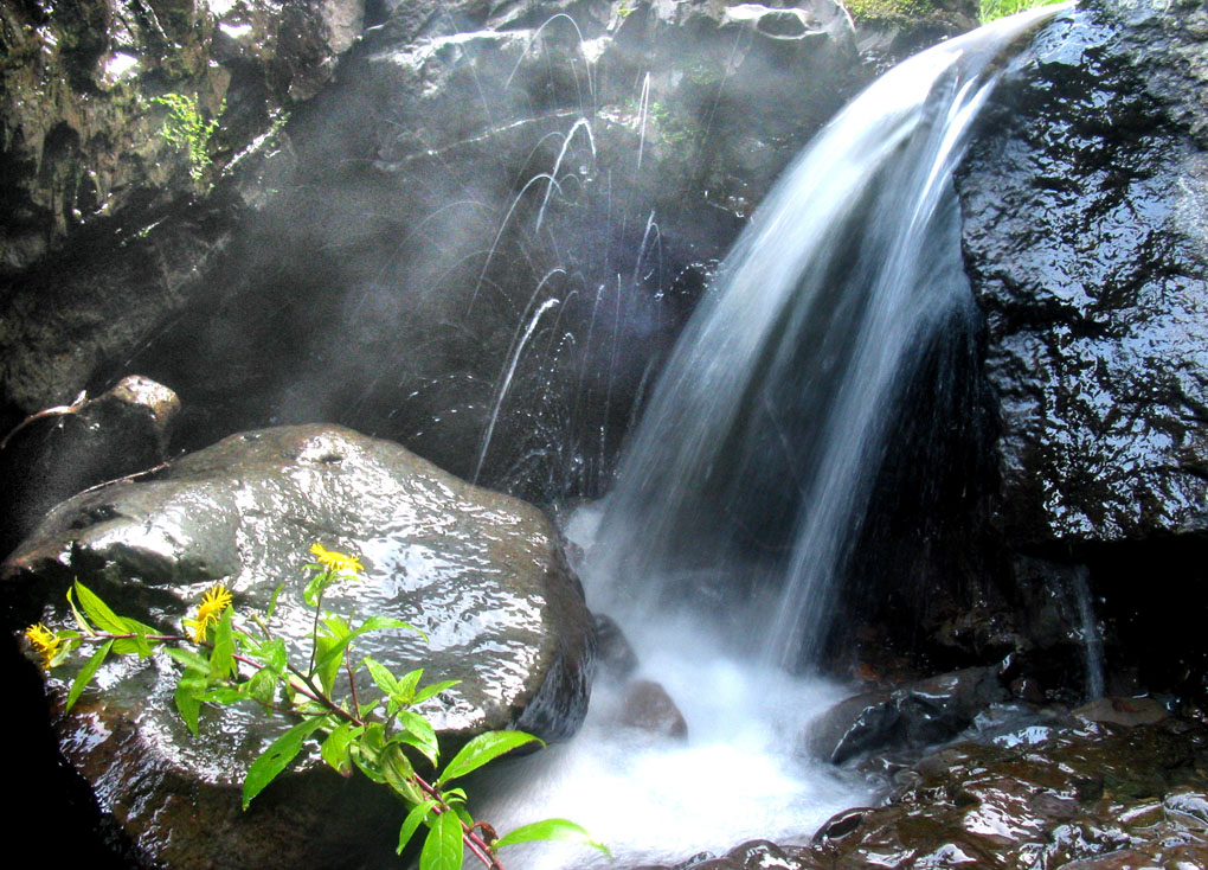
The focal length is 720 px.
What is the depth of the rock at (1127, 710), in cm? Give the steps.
Edge pixels: (1073, 713), (1169, 712)
True size ≈ 35.8 cm
Size in pixels = sqrt((1169 - 1073)^2 + (713 - 712)^2) = 96 px
Depth = focal length * true size / size in pixels = 720 * 35.8 / 96 = 268.5 cm
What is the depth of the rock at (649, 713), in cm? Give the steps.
Edge pixels: (620, 707), (686, 724)
True size ≈ 31.6 cm
Size in pixels = sqrt((686 - 620)^2 + (724 - 707)^2) = 68 px
Depth = focal length * true size / size in pixels = 720 * 31.6 / 68 = 334.6 cm
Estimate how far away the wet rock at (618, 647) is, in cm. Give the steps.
Edge pixels: (594, 615), (631, 675)
True size ≈ 36.7 cm
Size in pixels = sqrt((631 - 594)^2 + (675 - 615)^2) = 70 px
Depth = focal length * true size / size in pixels = 720 * 36.7 / 70 = 377.5 cm
